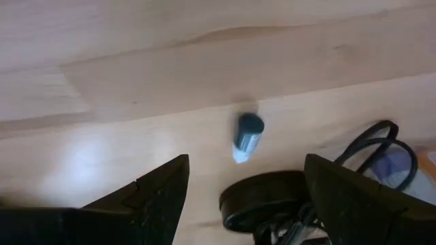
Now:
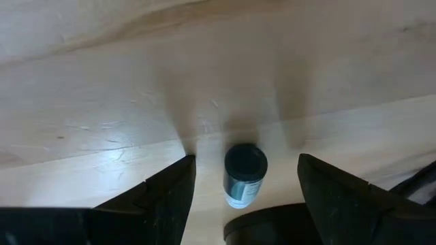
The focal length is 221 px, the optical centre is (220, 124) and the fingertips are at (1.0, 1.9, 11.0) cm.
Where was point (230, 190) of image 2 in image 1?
[237, 142]
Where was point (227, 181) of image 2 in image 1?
[237, 136]
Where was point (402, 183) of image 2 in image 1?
[346, 148]
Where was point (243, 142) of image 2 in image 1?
[246, 112]
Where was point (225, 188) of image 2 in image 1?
[232, 143]
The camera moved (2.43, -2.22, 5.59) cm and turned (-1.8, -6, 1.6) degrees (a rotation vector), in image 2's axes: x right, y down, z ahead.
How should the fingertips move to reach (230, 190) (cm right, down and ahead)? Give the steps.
Same point in image 1: (237, 142)
Lens distortion: small
Without the rotation = (237, 142) rotated by (1.8, 6, -1.6) degrees = (261, 134)
Parallax in y = 134 − 190 = -56 px
Pixels from centre = 134 − 124 = 10 px
Depth = (focal length × move down − pixels from centre × move ahead) ÷ parallax = (221 × (-2.22) − 10 × 5.59) ÷ (-56) = (-490.62 − 55.9) ÷ (-56) = -546.52 ÷ (-56) = 9.8 cm
Right of the camera = (x − centre x) × depth ÷ focal length = (230 − 220) × 9.8 ÷ 221 = 0.4 cm
Down from the camera = (y − centre y) × depth ÷ focal length = (190 − 124) × 9.8 ÷ 221 = 2.9 cm
Offset = (right, down, depth) − fingertips = (0.4, 2.9, 9.8) − (1.0, 1.9, 11.0) = (-0.6, 1.0, -1.2) cm
Would closing now pinch that exact spot? yes
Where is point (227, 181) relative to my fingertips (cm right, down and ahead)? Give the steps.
Same point in image 1: (237, 136)
Lens distortion: small
Without the rotation = (237, 136) rotated by (1.8, 6, -1.6) degrees = (261, 128)
Parallax in y = 128 − 181 = -53 px
Pixels from centre = 128 − 124 = 4 px
Depth = (focal length × move down − pixels from centre × move ahead) ÷ parallax = (221 × (-2.22) − 4 × 5.59) ÷ (-53) = (-490.62 − 22.36) ÷ (-53) = -512.98 ÷ (-53) = 9.7 cm
Right of the camera = (x − centre x) × depth ÷ focal length = (227 − 220) × 9.7 ÷ 221 = 0.3 cm
Down from the camera = (y − centre y) × depth ÷ focal length = (181 − 124) × 9.7 ÷ 221 = 2.5 cm
Offset = (right, down, depth) − fingertips = (0.3, 2.5, 9.7) − (1.0, 1.9, 11.0) = (-0.7, 0.6, -1.3) cm
Would closing now pinch that exact spot? yes
